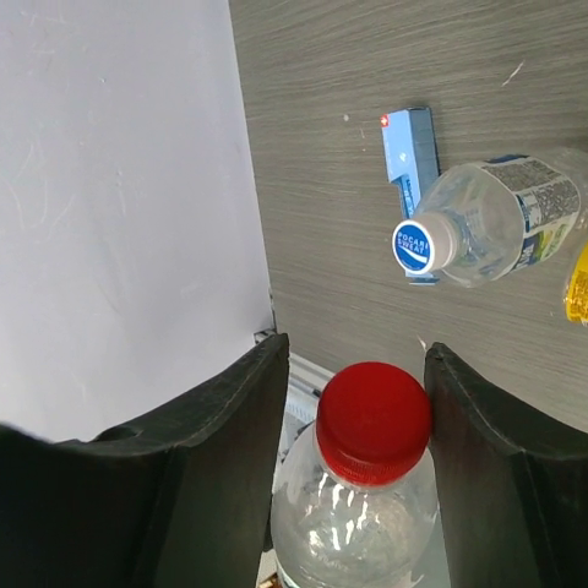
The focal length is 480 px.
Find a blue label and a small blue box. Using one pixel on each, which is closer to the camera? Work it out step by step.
Blue label: at (412, 245), depth ~ 24.8 cm
Small blue box: at (408, 135), depth ~ 43.8 cm
Depths: 24.8 < 43.8
Answer: blue label
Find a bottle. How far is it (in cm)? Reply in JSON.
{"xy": [354, 501], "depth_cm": 15.2}
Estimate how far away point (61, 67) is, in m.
0.585
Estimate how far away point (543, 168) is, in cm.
29.5
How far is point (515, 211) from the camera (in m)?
0.252
